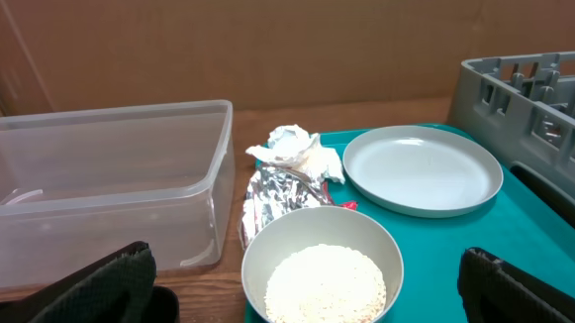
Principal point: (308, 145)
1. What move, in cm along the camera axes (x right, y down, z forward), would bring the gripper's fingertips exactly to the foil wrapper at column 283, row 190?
[-2.4, 1.2, 23.0]
